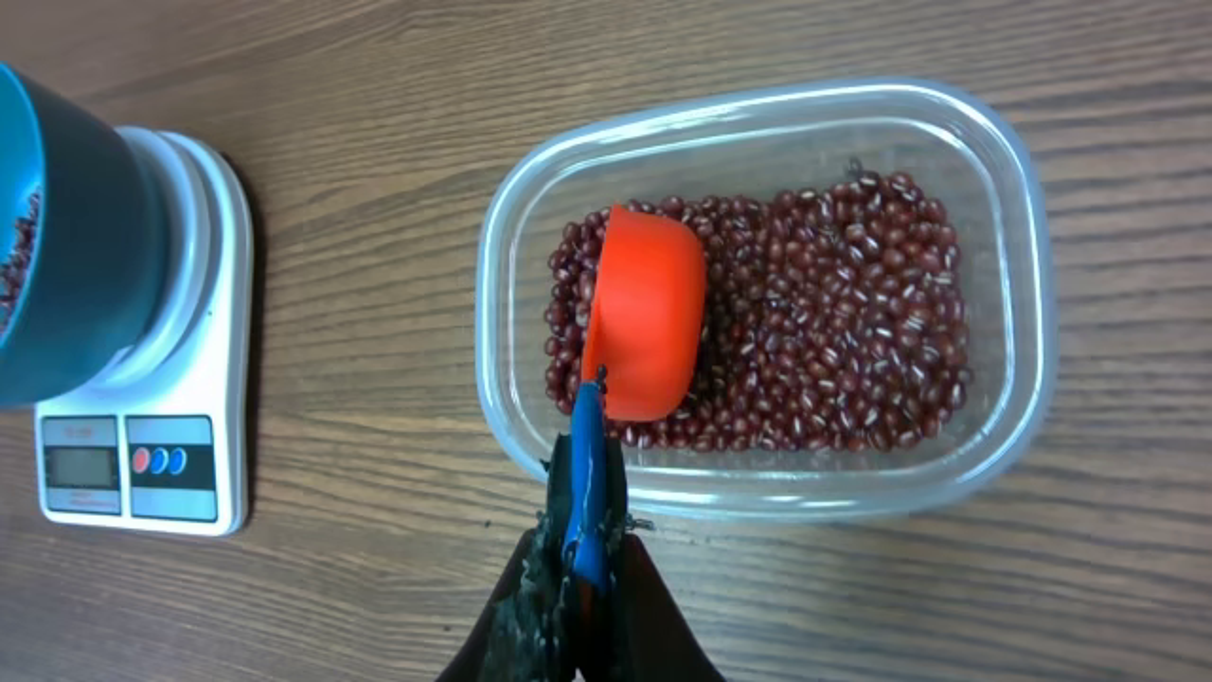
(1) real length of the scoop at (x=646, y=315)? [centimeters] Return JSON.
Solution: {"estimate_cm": 5.9}
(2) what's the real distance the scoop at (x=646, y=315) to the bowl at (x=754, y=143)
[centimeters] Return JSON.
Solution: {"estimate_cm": 6.8}
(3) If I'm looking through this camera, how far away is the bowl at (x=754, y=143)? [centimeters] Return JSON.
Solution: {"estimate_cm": 18.8}
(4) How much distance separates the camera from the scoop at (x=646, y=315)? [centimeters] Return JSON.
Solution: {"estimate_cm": 16.4}
